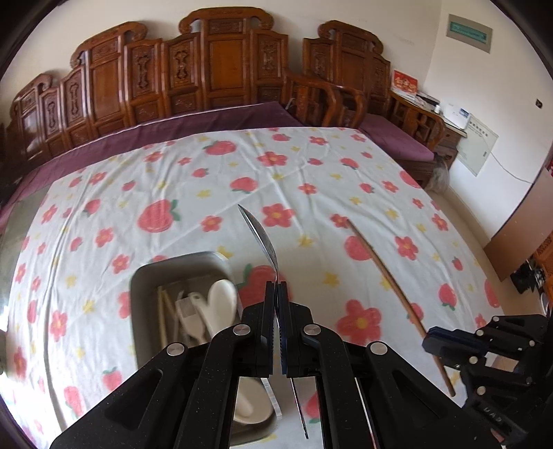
> If I drew a straight line from pixel x=197, y=160 to pixel x=267, y=231, how long would it be, in inches?
Roughly 10.3 inches.
> What's the depth to pixel x=197, y=160, in inches?
17.5 inches, roughly.
> What is the depth value of pixel x=120, y=220, in inches?
It's roughly 12.5 inches from the lens.
> Does the gap between the lens and pixel x=267, y=231 exceed 6 inches?
yes
> does pixel x=397, y=292 sit further than 5.3 inches away from the lens
yes
> what depth is pixel x=108, y=238 at
In inches, please.
Close to 11.4 inches.
> Find the depth of pixel x=375, y=102. In inches, please.
That's 46.5 inches.
> Next, the distance between pixel x=375, y=102 and pixel x=389, y=99. In inches, please.
~5.0 inches
